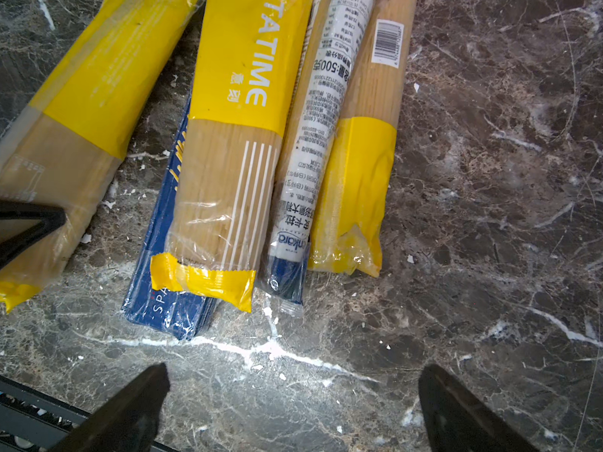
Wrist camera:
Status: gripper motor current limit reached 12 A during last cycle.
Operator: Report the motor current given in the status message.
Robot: 12 A
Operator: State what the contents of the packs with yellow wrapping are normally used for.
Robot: cooking and eating
Operator: Determine whether the white label at (319, 129) is positioned at a distance of less than 300 mm from the camera. Reply YES or NO.
Robot: YES
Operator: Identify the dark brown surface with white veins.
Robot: a marble-look countertop or floor
Operator: Let me know the depth of the barcode at (388, 43). Give it in mm. Digits only.
Robot: 227
Operator: In this picture, how far from the camera is the point at (291, 416) in mm? Digits only.
Robot: 230
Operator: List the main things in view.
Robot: spaghetti packs, marble surface, black gripper fingers
